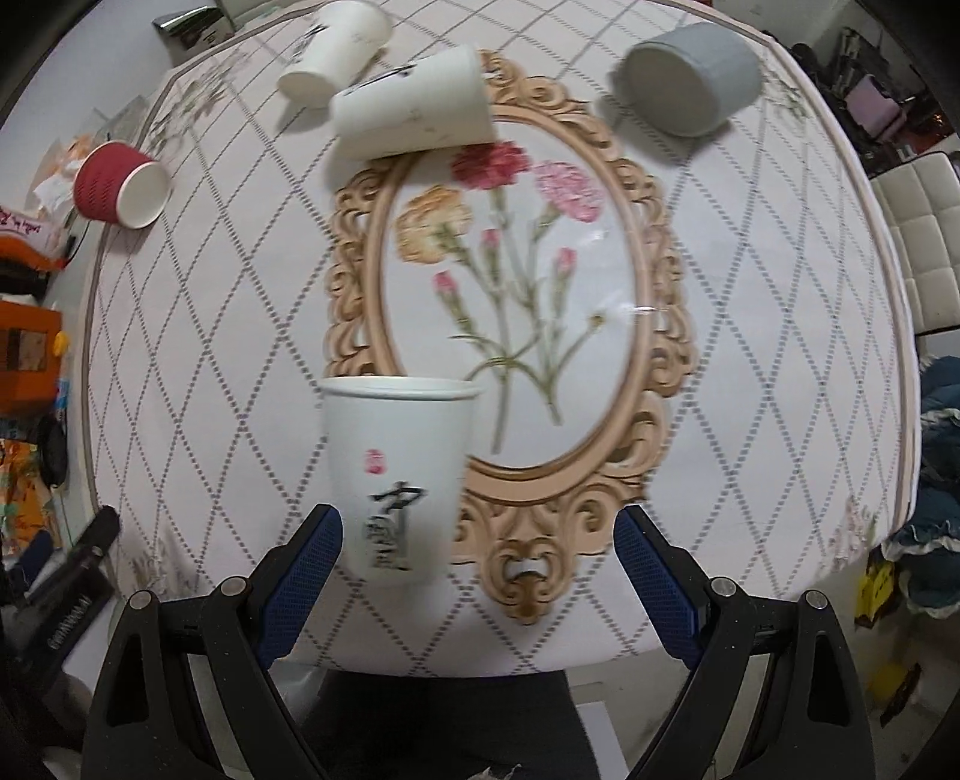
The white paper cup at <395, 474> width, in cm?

5.4 centimetres

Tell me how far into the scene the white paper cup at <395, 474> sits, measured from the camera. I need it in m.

0.134 metres

